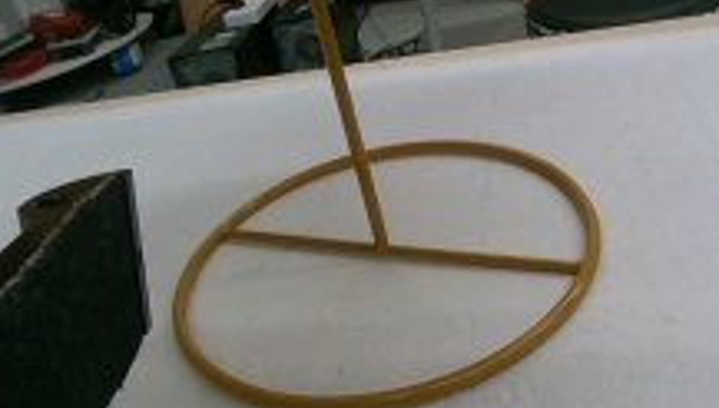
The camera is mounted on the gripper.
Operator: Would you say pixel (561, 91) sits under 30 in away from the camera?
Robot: Yes.
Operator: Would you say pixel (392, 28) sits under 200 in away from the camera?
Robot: Yes.
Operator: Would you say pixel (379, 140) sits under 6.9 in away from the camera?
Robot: No.
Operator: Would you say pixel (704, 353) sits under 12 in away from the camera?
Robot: Yes.
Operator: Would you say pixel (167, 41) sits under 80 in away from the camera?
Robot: No.
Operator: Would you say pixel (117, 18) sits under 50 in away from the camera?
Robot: No.
